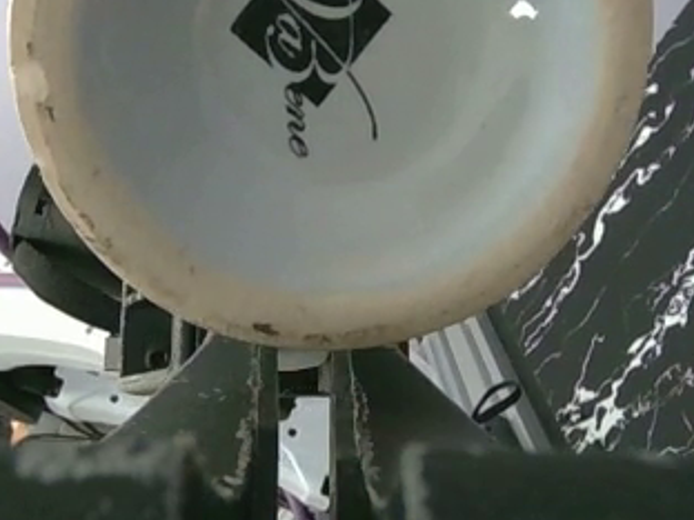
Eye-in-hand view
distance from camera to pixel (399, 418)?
3 inches
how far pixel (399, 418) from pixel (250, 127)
2 inches
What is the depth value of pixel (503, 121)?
5 inches
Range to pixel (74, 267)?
13 inches
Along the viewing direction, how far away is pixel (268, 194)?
5 inches
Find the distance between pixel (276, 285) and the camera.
5 inches
